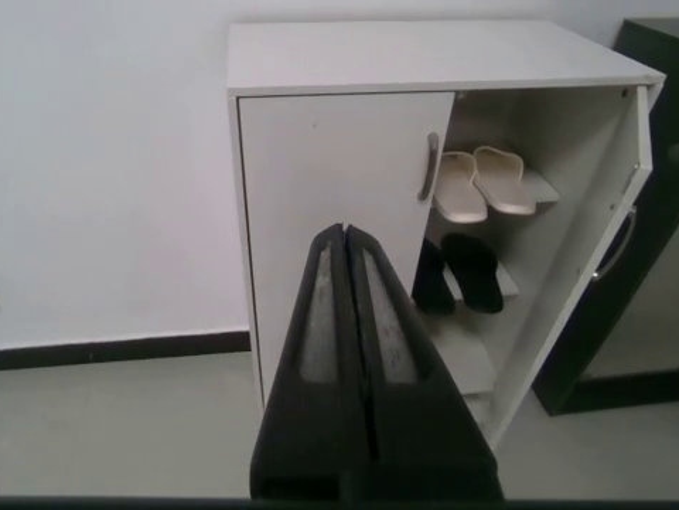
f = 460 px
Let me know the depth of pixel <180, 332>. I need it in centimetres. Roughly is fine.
104 cm

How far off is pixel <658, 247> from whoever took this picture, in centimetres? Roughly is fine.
73 cm

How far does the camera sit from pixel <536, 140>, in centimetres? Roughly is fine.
78 cm

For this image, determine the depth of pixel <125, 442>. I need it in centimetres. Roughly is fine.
93 cm

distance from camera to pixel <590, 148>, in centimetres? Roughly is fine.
66 cm

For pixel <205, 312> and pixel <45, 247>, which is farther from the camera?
pixel <205, 312>

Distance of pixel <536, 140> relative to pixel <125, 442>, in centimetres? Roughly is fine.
98 cm

